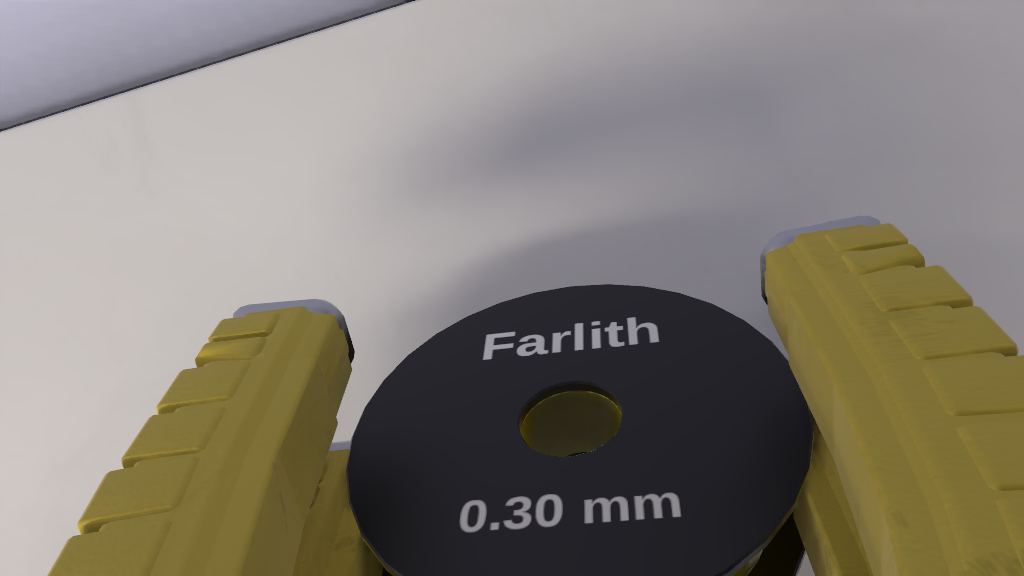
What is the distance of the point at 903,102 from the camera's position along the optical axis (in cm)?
20.6

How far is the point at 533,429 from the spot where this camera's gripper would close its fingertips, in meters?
0.01

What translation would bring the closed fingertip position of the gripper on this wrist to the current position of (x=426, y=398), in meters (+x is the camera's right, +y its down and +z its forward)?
(-0.025, 0.003, 0.013)

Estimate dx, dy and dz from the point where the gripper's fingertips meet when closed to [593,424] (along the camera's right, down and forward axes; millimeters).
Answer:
(7, 8, 14)

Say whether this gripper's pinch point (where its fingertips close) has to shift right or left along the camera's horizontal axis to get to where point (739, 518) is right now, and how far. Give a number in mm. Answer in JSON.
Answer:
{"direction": "right", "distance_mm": 24}

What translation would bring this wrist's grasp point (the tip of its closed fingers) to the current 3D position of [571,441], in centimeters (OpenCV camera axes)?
(0.3, 1.2, 1.8)

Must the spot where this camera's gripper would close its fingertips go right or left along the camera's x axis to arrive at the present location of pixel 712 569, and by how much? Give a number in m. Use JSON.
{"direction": "right", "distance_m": 0.019}

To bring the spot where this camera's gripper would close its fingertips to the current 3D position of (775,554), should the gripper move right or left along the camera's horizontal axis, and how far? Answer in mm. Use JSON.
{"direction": "right", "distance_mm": 34}

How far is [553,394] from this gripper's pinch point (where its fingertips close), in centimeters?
1.1

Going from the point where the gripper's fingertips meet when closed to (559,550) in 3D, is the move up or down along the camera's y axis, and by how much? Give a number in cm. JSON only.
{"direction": "down", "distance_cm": 2.1}

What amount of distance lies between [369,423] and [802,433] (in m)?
0.07

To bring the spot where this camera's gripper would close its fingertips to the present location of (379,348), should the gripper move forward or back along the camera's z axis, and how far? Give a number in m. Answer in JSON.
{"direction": "forward", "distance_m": 0.057}

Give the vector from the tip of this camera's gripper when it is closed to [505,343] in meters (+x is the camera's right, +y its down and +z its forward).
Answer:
(-0.010, -0.006, 0.022)

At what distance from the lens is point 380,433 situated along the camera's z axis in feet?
0.50

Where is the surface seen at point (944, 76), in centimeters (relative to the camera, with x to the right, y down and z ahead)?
(10.6, -5.2, 20.7)

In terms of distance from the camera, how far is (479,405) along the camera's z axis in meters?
0.15

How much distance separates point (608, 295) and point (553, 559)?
65mm

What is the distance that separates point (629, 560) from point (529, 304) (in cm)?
6.8

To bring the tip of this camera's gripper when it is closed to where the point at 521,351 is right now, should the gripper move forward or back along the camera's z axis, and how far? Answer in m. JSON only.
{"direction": "forward", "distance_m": 0.019}

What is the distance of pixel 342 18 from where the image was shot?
0.25 metres
